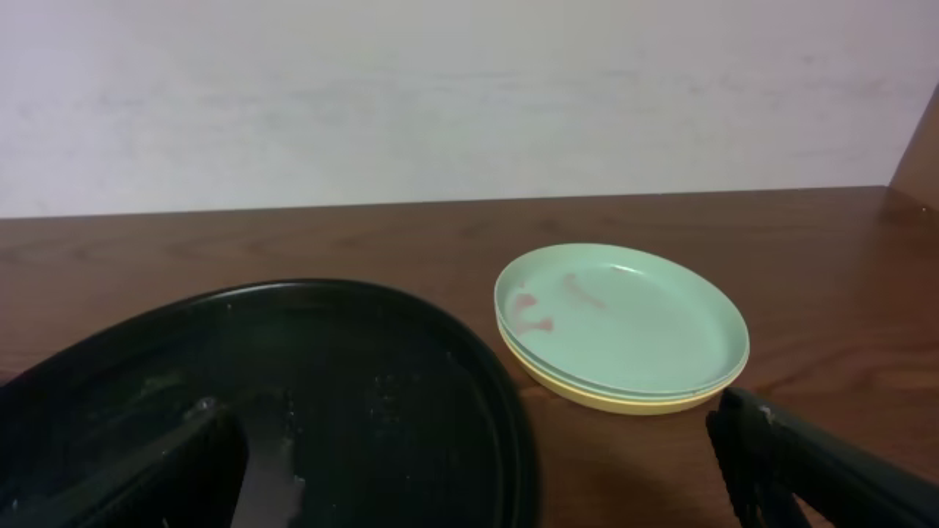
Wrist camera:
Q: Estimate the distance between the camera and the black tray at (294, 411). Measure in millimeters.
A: 316
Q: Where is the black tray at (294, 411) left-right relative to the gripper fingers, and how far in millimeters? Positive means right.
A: -115
